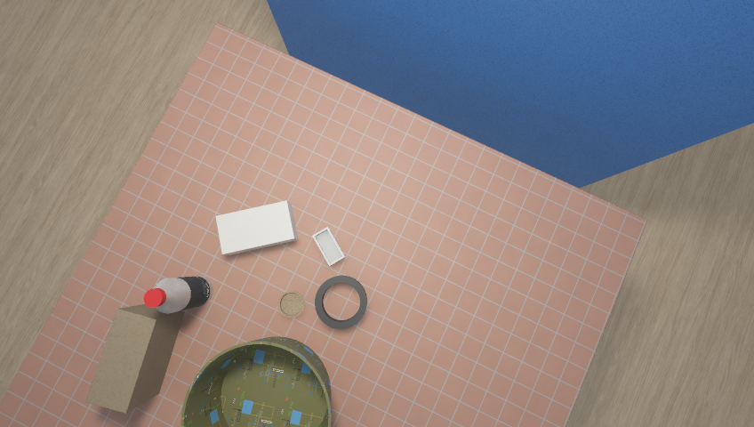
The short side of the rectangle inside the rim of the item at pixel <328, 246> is 2.9 centimetres.
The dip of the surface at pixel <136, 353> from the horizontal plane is 0°.
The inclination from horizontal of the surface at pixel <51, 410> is 0°.
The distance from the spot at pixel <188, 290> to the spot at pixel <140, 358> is 14.0 centimetres.
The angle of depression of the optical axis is 83°.
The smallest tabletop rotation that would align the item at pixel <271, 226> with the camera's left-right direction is 13°.
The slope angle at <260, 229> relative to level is 0°.
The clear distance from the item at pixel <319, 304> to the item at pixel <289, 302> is 2.2 centimetres.
